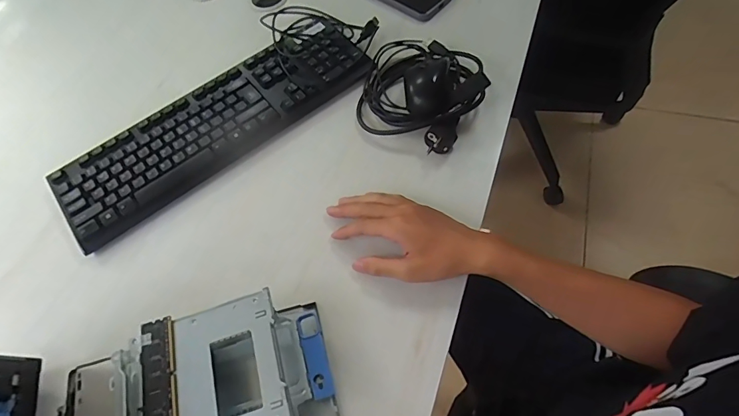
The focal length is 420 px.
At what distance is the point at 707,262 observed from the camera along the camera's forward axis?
1373 mm

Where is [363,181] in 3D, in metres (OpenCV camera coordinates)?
(-0.007, -0.033, 0.539)

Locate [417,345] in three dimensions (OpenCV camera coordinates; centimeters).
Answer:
(4.9, 14.1, 43.6)

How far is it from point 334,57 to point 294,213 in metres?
0.24

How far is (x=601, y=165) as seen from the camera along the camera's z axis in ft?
4.64

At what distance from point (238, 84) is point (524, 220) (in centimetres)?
97.9

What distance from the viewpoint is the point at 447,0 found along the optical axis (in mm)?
679

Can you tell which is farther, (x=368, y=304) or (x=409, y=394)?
(x=368, y=304)

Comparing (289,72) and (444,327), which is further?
(289,72)

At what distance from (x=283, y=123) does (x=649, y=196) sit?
1342 millimetres

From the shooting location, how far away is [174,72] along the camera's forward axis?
0.67 meters

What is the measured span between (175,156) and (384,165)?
0.887 feet

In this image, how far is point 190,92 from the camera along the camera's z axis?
1.965 ft

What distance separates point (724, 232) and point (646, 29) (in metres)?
0.91

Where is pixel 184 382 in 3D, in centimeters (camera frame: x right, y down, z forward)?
(-16.9, 15.9, 38.8)

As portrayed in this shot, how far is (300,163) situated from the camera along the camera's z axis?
1.775 ft

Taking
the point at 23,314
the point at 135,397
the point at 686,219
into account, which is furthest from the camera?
the point at 686,219

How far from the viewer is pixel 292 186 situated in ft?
1.75

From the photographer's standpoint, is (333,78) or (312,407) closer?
(312,407)

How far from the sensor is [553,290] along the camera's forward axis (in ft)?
1.40

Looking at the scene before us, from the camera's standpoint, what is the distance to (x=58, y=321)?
0.48m

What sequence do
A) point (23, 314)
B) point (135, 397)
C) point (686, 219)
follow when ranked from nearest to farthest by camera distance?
point (135, 397) → point (23, 314) → point (686, 219)

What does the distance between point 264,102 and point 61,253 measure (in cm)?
31.2
